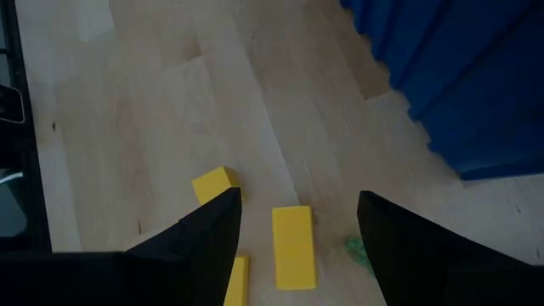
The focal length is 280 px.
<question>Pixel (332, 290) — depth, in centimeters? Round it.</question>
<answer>22 cm</answer>
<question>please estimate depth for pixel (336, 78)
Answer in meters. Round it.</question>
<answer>0.25 m</answer>
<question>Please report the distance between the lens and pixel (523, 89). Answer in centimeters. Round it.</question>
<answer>11 cm</answer>
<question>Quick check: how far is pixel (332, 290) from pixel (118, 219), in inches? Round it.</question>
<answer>8 in</answer>
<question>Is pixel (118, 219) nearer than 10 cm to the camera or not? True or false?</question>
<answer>false</answer>
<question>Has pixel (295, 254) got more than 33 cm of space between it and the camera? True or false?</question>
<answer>false</answer>
